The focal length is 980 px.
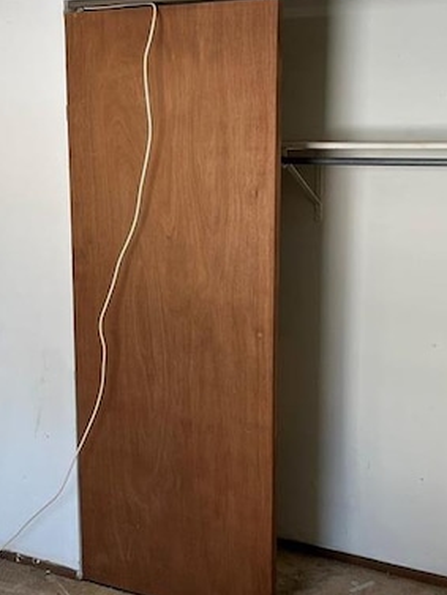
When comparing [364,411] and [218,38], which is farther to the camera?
[364,411]

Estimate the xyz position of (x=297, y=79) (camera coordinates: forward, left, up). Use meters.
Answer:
(3.69, -0.28, 0.81)

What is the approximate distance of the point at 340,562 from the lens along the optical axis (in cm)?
382

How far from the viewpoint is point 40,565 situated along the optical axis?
375 centimetres

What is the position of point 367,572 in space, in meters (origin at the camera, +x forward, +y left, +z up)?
(3.73, -0.56, -1.07)

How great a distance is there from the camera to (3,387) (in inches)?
148

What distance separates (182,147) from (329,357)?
106 centimetres

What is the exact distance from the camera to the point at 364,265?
12.0ft

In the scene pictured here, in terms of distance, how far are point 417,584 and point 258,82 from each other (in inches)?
76.3

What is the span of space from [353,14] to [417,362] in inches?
49.8

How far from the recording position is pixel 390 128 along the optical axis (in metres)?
3.53

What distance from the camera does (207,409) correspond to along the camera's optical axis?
3.27 metres

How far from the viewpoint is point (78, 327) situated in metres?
3.50

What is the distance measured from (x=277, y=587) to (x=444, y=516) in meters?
0.68

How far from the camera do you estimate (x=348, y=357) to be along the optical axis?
3.72 meters

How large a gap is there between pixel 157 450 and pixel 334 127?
135 cm

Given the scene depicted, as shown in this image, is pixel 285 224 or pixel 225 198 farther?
pixel 285 224

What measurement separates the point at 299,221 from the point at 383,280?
404mm

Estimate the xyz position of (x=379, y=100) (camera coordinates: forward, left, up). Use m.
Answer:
(3.53, -0.56, 0.70)

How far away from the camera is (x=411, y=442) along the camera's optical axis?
363 centimetres
